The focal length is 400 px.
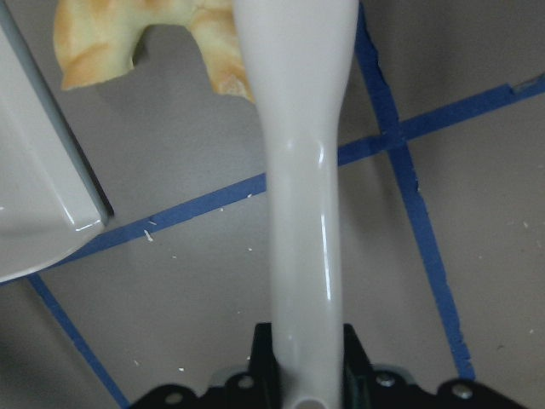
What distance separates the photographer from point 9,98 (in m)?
0.209

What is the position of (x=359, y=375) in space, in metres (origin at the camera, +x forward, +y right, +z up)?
(0.120, 0.026, -0.051)

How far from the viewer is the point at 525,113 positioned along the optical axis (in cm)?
18.2

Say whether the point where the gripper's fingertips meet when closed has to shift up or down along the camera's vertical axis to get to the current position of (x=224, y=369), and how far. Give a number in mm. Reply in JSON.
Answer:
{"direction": "down", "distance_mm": 53}

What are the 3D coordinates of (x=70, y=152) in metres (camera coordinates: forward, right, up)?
(0.217, -0.112, 0.029)

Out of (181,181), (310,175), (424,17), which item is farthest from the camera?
(181,181)

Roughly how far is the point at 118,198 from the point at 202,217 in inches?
1.94

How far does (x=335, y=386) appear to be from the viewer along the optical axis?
12.8 cm

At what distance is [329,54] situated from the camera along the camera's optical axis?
0.116m

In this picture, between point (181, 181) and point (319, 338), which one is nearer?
point (319, 338)

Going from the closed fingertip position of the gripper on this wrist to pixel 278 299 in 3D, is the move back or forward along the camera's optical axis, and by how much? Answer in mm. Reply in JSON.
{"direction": "back", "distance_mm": 34}

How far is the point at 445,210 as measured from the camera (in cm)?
20.5

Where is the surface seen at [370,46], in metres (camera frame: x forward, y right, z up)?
(0.179, 0.044, 0.072)

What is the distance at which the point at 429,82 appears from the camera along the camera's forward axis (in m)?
0.182

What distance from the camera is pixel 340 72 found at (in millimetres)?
120

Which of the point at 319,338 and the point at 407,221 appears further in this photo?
the point at 407,221

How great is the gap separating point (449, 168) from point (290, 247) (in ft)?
0.376

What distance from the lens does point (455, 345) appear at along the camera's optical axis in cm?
23.7

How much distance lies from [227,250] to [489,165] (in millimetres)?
145

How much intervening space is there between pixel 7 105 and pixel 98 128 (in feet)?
0.166

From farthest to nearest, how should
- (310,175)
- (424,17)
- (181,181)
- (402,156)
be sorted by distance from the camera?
(181,181) → (402,156) → (424,17) → (310,175)

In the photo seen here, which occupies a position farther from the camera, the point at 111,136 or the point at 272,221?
the point at 111,136

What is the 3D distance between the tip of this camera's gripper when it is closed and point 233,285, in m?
0.088

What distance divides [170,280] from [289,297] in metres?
0.139

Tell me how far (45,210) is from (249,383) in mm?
177

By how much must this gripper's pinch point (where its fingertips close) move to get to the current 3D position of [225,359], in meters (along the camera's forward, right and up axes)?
(0.104, -0.045, -0.045)

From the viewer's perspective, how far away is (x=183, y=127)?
0.204 meters
